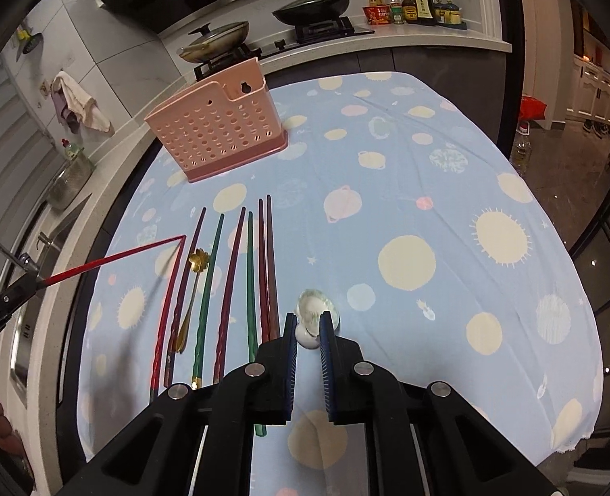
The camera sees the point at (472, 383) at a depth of 13.2 centimeters.
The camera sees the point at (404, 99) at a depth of 37.0 centimeters.
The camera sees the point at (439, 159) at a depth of 26.3 centimeters.
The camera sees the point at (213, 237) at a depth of 29.3 centimeters.
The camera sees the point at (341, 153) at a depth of 31.3 centimeters.
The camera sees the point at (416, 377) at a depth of 15.0 centimeters.
